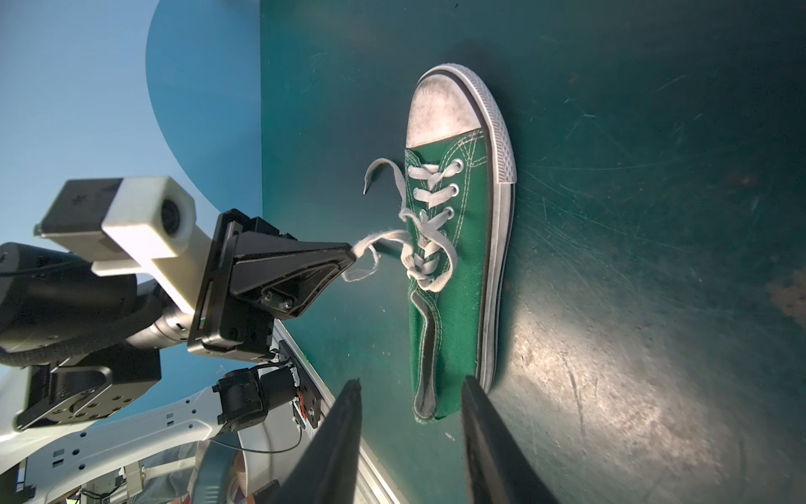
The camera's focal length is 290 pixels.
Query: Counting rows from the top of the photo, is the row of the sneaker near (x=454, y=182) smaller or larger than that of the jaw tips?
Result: Smaller.
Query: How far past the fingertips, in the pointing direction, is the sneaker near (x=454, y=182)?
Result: 14.1 centimeters.
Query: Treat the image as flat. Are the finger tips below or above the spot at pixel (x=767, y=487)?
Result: Above.
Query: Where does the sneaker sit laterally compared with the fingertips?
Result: Right: 3.9 centimeters.
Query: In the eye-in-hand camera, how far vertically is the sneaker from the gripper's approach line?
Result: Up: 2.3 centimeters.
